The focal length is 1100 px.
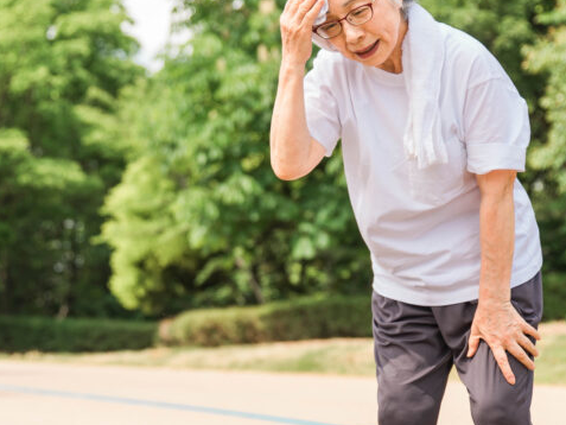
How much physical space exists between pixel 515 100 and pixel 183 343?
21.0 metres

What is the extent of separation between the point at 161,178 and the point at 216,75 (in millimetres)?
6639

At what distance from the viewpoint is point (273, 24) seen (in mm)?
18366

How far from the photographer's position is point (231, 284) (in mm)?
28036

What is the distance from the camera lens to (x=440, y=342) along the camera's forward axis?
9.65 ft

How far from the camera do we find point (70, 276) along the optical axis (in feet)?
110

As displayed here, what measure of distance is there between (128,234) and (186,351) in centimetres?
523

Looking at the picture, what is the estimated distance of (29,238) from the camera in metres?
31.7

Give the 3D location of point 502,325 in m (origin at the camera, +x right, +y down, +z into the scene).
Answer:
(0.55, 0.28, 2.77)

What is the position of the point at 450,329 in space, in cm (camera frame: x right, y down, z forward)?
(44, 31, 288)

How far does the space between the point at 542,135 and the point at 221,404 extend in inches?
500

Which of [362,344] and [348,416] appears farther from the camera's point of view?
[362,344]

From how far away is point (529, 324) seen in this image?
9.34 ft

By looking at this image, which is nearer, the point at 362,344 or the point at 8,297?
the point at 362,344

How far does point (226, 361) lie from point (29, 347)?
12.5 meters

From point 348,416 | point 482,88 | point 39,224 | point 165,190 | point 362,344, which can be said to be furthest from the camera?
point 39,224

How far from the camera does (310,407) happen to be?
9.69 m

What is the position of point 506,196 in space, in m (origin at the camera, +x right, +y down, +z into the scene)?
(0.56, -0.04, 2.76)

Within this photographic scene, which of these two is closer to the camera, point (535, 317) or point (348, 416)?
point (535, 317)

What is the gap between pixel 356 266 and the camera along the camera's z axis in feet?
70.8

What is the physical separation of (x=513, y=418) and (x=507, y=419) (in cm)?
2

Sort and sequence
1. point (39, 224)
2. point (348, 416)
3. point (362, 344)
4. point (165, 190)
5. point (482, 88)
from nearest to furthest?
point (482, 88)
point (348, 416)
point (362, 344)
point (165, 190)
point (39, 224)

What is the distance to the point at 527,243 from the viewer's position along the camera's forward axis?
2919 mm
